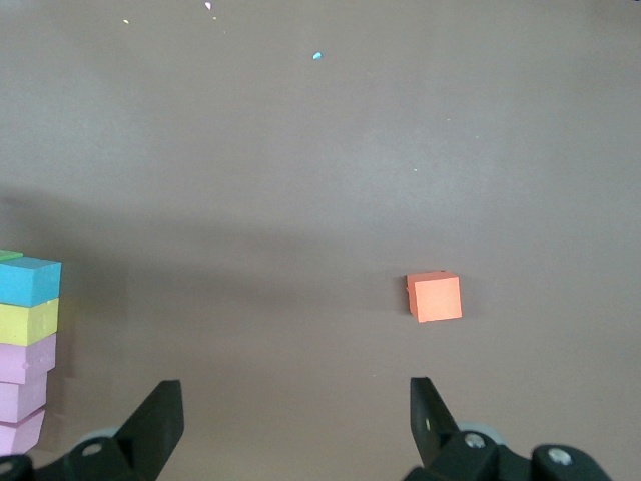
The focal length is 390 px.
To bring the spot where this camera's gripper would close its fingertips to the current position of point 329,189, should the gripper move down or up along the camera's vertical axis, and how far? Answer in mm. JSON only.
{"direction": "up", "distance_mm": 138}

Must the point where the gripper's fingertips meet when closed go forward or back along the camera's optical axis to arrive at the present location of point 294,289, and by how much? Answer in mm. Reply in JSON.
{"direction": "forward", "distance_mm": 439}

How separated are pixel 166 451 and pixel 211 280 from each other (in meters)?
0.491

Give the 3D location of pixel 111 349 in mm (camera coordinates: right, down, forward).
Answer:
(-345, 175, 628)

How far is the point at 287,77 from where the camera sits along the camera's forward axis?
567 mm

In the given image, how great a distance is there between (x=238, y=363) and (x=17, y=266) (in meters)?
0.353

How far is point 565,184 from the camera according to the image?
1.861ft

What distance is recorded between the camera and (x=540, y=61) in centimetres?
55.0

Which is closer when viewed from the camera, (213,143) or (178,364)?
(213,143)

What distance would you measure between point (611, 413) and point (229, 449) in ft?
2.010

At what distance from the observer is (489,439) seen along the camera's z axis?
0.345 ft

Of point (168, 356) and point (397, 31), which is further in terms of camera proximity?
point (168, 356)

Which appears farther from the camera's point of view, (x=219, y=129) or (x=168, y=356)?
(x=168, y=356)

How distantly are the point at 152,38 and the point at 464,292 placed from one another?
60.2 centimetres

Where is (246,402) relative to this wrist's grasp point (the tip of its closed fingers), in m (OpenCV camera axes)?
(-0.113, 0.201, 0.464)

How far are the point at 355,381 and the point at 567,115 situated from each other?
1.670 ft

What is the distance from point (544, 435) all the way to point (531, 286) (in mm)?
245

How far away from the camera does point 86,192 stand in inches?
23.63

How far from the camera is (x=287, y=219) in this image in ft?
1.941

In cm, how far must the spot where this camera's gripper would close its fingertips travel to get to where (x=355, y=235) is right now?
43.6

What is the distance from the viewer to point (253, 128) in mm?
578

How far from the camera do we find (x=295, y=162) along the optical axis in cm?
58.1

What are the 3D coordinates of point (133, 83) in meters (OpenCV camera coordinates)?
(-0.284, -0.238, 0.577)

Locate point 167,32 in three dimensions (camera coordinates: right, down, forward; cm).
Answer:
(-22.9, -30.9, 56.6)

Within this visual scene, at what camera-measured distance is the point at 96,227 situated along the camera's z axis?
60.6 centimetres
